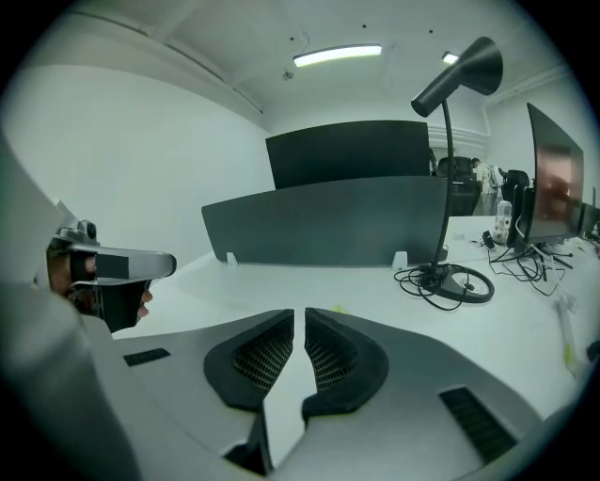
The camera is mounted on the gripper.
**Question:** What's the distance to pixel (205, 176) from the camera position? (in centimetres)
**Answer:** 138 centimetres

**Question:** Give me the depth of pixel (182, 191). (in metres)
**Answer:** 1.13 metres

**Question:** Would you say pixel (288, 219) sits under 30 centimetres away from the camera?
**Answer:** no

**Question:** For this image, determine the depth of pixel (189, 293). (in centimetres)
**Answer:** 38 centimetres

